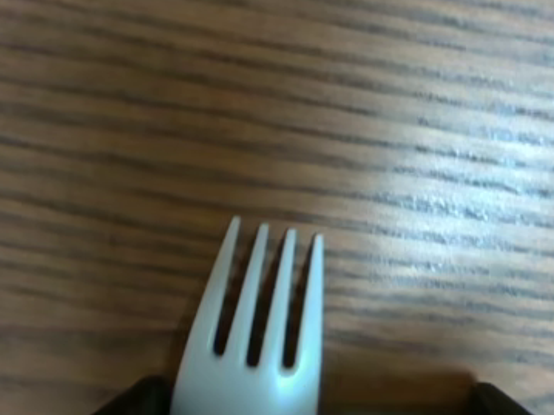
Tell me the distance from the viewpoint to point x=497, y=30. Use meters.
Approximately 0.087 m.
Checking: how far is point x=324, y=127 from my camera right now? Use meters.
Approximately 0.092 m.
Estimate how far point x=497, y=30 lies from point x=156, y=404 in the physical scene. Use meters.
Approximately 0.090 m.
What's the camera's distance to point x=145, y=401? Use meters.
Approximately 0.085 m.
